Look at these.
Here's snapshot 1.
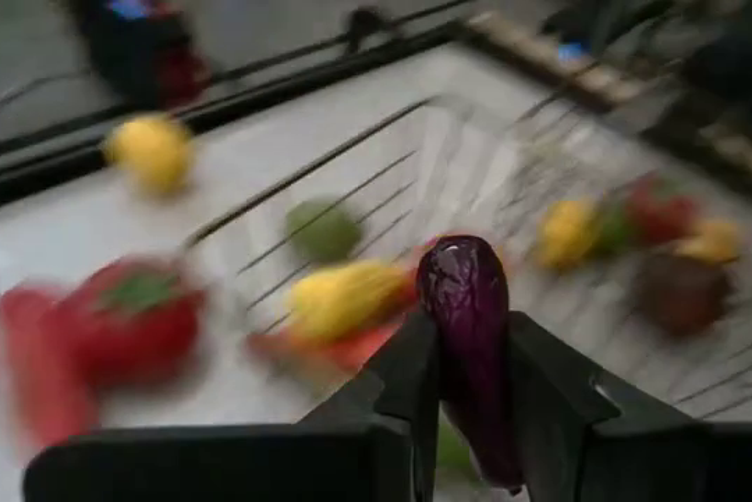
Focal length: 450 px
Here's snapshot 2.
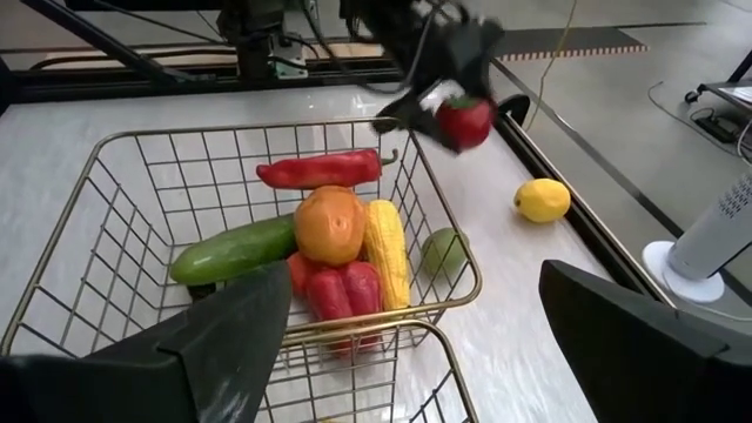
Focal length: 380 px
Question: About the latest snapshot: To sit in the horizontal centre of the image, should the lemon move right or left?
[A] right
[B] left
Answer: [B]

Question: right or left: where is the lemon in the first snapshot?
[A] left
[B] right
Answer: [A]

